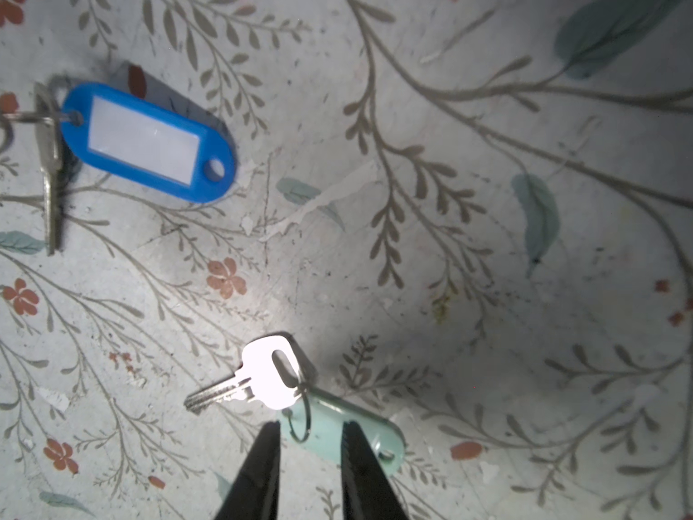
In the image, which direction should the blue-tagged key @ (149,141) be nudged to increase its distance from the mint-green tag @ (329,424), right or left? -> left
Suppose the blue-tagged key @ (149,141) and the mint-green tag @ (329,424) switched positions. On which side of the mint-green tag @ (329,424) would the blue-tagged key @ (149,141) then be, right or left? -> right
